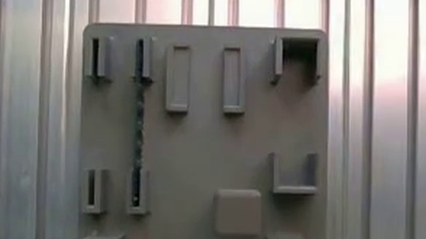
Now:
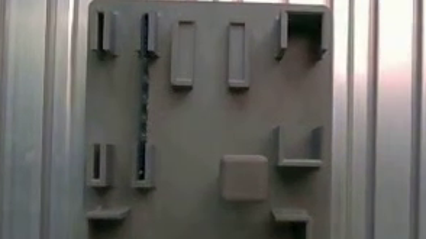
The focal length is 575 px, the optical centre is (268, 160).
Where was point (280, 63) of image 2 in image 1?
[275, 87]
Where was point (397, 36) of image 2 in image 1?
[393, 60]
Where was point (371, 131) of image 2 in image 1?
[367, 155]
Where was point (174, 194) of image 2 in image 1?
[169, 220]
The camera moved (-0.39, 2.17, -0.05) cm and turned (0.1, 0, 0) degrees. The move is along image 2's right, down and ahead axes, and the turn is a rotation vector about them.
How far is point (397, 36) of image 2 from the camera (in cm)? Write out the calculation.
In image 1: (393, 60)
Lens distortion: small
With the camera's turn undone = (393, 60) rotated by (-0.1, 0, 0) degrees = (393, 61)
Disparity in y = 61 - 36 = 25 px
Pixels from centre = 61 - 160 = -99 px
Depth = (focal length * move down - pixels from centre * move ahead) / disparity = (575 * 2.17 - (-99) * (-0.05)) / 25 = (1247.75 - 4.95) / 25 = 1242.8 / 25 = 49.7 cm
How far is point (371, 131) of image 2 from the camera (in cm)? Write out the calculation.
In image 1: (367, 155)
Lens distortion: small
With the camera's turn undone = (367, 155) rotated by (-0.1, 0, 0) degrees = (367, 156)
Disparity in y = 156 - 131 = 25 px
Pixels from centre = 156 - 160 = -4 px
Depth = (focal length * move down - pixels from centre * move ahead) / disparity = (575 * 2.17 - (-4) * (-0.05)) / 25 = (1247.75 - 0.2) / 25 = 1247.55 / 25 = 49.9 cm
